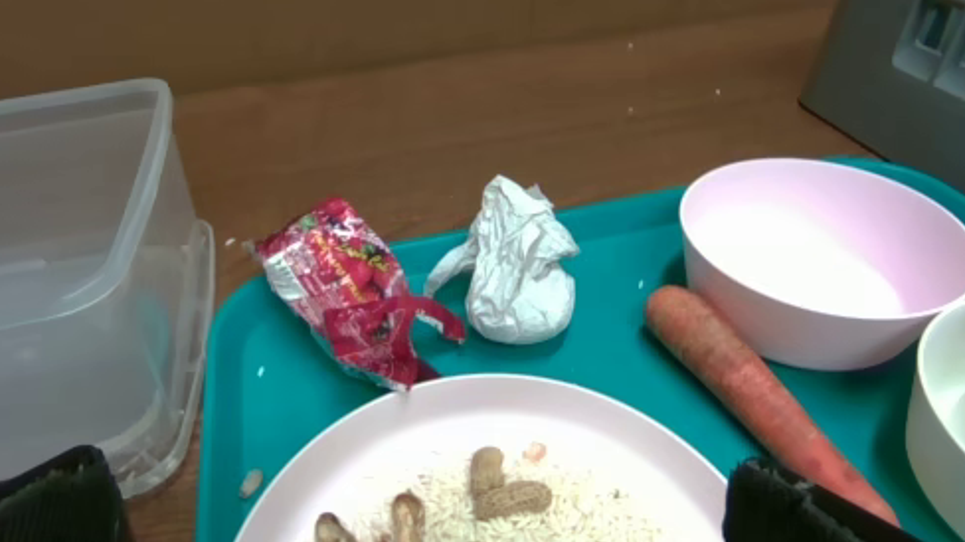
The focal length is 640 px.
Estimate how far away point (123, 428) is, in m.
0.252
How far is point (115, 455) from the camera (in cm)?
25.8
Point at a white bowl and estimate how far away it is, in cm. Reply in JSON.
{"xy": [831, 260], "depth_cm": 31.9}
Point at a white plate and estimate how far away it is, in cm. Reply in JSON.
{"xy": [463, 412], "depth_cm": 27.1}
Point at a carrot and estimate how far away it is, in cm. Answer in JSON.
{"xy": [691, 329], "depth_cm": 27.8}
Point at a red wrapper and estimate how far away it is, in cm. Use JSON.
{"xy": [331, 266], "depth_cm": 32.4}
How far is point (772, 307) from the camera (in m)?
0.260
